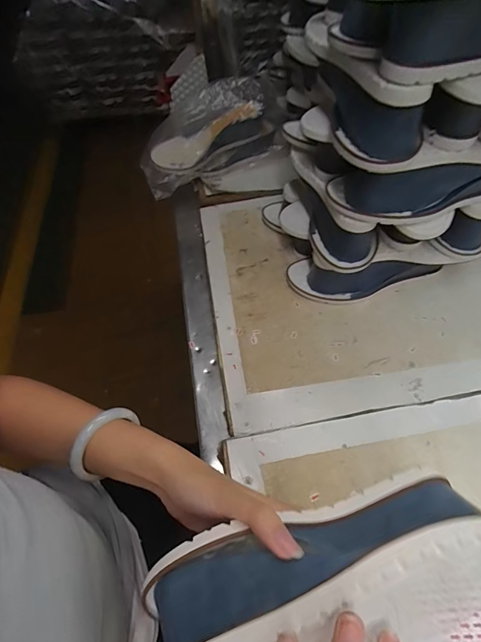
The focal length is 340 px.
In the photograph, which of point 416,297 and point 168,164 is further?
point 168,164

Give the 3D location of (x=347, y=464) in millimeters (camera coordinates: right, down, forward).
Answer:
(117, 157, 377)

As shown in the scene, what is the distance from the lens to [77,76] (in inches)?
82.82

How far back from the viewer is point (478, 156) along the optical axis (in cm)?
35.0

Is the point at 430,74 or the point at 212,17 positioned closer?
the point at 430,74

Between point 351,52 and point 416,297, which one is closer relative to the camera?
point 351,52

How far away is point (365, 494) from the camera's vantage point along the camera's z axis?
258mm

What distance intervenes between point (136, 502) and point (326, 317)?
377mm

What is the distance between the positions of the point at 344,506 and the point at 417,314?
32.6cm

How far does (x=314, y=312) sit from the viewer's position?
49.5 centimetres

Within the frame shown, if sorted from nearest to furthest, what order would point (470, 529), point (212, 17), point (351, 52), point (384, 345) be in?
point (470, 529)
point (351, 52)
point (384, 345)
point (212, 17)

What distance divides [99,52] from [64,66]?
226 mm

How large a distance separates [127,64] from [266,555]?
2598 mm

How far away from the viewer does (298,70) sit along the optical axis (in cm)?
59.0

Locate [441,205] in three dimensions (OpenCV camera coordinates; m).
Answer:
(0.227, -0.130, 0.388)

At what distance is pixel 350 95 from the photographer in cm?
33.7

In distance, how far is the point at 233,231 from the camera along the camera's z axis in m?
0.599

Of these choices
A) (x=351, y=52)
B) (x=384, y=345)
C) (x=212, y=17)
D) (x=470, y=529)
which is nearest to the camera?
(x=470, y=529)

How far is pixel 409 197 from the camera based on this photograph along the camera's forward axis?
39.0cm

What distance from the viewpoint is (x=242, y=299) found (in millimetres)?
515

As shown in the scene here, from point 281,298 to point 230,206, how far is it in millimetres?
232

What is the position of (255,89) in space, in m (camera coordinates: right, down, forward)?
(0.026, -0.390, 0.578)

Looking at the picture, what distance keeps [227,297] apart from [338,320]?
16.3 cm
